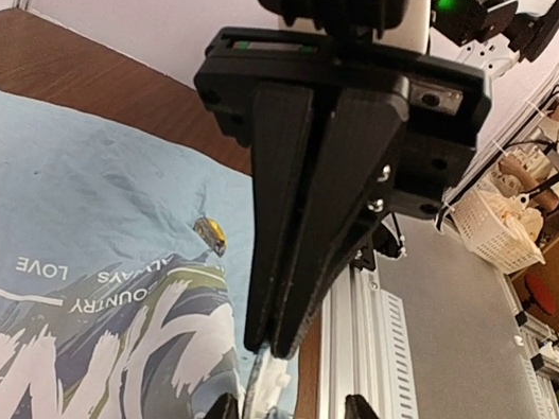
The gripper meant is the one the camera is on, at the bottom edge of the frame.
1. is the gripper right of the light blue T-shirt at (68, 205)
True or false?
True
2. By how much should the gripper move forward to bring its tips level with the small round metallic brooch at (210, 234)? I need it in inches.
It's 10.1 inches.
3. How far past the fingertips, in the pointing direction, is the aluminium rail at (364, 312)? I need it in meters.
Roughly 0.266 meters.
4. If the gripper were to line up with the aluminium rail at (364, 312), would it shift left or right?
Pretty sure it's right.
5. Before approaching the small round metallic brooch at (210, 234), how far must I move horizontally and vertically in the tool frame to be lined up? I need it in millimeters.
Move 82 millimeters to the left and 68 millimeters down.
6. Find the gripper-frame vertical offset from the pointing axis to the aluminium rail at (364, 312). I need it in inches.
For the arm to point straight at the aluminium rail at (364, 312), its up/down shift in the tool frame is 6.8 inches down.
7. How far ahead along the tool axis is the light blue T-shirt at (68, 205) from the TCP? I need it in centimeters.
Something like 20.3 centimeters.
